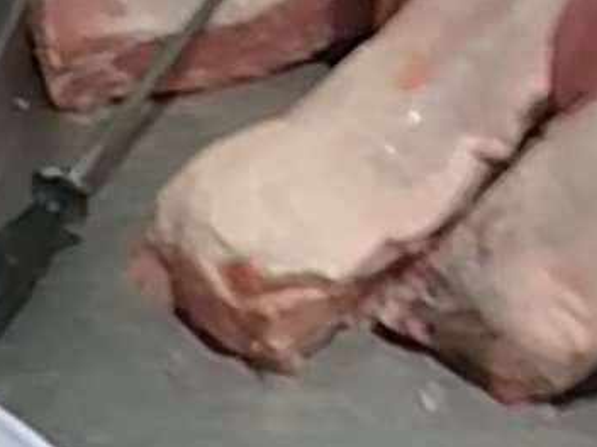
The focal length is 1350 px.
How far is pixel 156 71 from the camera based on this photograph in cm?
88.9

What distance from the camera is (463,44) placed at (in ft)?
2.73

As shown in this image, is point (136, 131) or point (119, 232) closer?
point (119, 232)

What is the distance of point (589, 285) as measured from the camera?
0.70m

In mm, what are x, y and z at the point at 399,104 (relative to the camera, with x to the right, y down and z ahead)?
(61, -72, 816)

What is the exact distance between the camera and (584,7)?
81.9 cm

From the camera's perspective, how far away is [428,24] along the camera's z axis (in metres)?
0.85

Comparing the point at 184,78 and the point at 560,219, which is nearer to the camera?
the point at 560,219

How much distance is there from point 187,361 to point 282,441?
0.233 feet

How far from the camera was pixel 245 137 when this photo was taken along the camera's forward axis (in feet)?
2.65

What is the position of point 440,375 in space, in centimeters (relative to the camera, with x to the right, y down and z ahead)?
(7.8, 8.4, 75.4)

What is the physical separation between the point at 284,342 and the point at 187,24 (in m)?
0.27

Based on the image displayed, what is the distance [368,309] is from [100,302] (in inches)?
5.99

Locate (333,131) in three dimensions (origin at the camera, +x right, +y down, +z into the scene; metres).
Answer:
(0.021, -0.056, 0.812)

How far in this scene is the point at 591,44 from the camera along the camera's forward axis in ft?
2.66

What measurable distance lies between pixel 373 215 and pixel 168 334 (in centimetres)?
13.3

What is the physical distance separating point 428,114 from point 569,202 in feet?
0.45

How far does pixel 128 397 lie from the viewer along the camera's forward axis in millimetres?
699

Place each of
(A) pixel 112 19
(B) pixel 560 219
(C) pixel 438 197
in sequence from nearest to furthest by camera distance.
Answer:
(B) pixel 560 219 → (C) pixel 438 197 → (A) pixel 112 19

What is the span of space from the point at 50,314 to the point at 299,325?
5.61 inches

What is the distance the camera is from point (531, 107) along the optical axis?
83.1 centimetres

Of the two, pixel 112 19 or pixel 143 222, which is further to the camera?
pixel 112 19

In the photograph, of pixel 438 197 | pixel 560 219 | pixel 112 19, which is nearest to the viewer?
pixel 560 219
